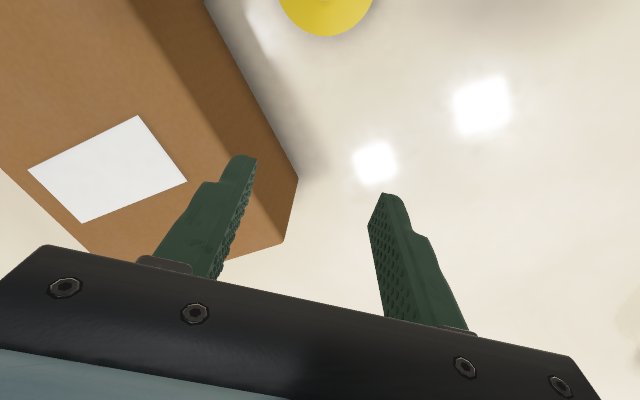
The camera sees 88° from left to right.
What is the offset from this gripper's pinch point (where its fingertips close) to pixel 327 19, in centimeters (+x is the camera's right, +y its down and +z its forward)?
(0.9, -17.2, 17.1)

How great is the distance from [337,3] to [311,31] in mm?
37

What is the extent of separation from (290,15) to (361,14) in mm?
69

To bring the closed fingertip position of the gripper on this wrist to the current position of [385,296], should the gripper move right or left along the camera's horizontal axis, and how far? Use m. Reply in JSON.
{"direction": "right", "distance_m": 0.025}

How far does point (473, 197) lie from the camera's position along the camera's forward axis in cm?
46.8

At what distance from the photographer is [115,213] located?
345mm

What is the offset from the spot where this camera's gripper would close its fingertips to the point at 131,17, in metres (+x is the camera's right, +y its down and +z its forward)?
(-0.134, -0.129, 0.089)

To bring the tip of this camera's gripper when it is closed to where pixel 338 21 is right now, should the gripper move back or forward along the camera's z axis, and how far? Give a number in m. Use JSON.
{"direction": "forward", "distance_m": 0.172}

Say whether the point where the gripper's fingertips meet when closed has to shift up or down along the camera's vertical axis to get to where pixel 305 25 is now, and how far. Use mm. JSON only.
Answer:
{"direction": "up", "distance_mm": 170}

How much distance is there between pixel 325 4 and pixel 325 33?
1.09 inches

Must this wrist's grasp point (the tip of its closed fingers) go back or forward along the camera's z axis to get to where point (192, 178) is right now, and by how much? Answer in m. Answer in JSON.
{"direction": "forward", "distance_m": 0.162}

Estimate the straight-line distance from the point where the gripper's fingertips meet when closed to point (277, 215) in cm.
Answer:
21.1

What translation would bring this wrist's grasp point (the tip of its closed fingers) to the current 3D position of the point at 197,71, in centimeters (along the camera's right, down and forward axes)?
(-10.6, -11.1, 14.3)

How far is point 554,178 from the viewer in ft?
1.456

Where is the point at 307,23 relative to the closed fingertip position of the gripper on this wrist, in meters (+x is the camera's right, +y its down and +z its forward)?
(-0.010, -0.171, 0.176)

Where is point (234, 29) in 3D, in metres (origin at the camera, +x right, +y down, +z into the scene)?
(-0.095, -0.189, 0.369)

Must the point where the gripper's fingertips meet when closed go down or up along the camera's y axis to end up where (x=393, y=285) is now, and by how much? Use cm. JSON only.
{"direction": "down", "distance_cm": 3.2}

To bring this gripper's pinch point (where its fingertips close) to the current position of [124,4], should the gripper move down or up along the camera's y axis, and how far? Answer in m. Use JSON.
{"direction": "up", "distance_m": 0.136}

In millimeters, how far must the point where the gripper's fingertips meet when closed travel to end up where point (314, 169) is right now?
310

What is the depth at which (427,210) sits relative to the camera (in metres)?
0.485
